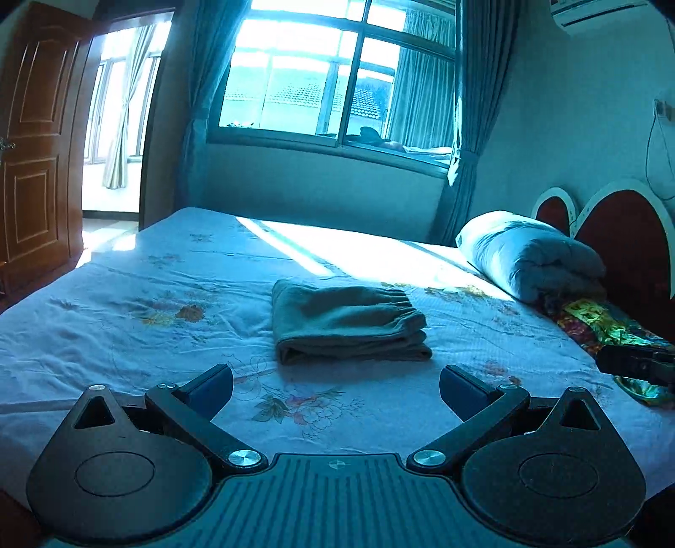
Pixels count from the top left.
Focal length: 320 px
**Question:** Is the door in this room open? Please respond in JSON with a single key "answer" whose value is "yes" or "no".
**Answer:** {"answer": "yes"}

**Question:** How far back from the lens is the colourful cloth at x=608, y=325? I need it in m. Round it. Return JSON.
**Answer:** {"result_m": 0.7}

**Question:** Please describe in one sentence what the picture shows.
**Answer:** The picture shows a sunlit bedroom viewed from behind a dark two-armed gripper, with a folded cloth and a bundled quilt on a bed covered by a floral sheet, a curtained window and an open wooden door.

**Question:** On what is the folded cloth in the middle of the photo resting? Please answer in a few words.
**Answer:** On the bed

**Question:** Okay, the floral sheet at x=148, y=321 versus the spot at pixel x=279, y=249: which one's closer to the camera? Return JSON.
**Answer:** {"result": "floral sheet at x=148, y=321"}

